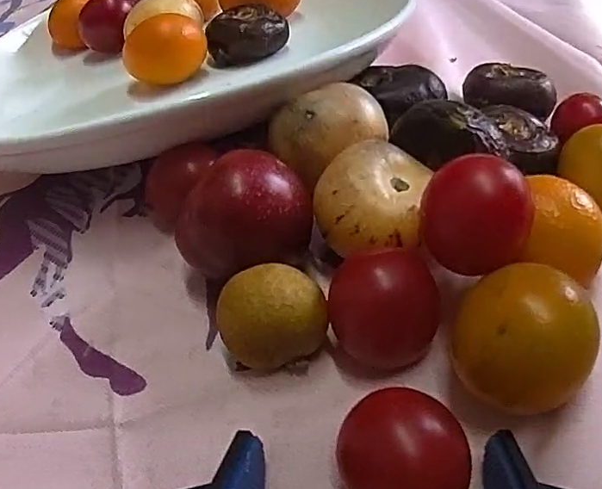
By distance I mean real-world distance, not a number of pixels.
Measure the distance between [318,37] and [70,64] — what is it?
152 mm

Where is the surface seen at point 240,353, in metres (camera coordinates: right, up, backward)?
(-0.016, -0.027, -0.133)

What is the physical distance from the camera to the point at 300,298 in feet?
0.43

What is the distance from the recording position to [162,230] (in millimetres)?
187

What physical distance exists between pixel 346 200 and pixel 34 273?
0.12 m

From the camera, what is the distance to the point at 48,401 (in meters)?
0.14

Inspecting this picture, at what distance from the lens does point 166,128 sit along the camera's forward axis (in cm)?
16.6

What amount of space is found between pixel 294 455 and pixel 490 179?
0.08 meters

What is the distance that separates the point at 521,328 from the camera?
10.6cm

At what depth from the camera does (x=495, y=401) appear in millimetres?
109

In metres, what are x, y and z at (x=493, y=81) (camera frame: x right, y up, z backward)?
(0.079, 0.072, -0.208)

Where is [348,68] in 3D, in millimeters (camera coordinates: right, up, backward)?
(16, 66, -191)

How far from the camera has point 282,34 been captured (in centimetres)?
24.5

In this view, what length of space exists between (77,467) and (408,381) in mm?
93

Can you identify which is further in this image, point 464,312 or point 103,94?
point 103,94

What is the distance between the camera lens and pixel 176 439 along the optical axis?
0.422 feet

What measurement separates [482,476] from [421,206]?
0.221ft

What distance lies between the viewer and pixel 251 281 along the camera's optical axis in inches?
5.20

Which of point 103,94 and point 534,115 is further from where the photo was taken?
point 103,94

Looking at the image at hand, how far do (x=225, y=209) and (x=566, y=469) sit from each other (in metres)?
0.11

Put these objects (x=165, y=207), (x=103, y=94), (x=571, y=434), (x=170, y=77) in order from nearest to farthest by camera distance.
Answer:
(x=571, y=434) → (x=165, y=207) → (x=170, y=77) → (x=103, y=94)

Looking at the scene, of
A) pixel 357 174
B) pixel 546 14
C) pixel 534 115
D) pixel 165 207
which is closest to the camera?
pixel 357 174

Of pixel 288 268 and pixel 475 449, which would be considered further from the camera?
pixel 288 268
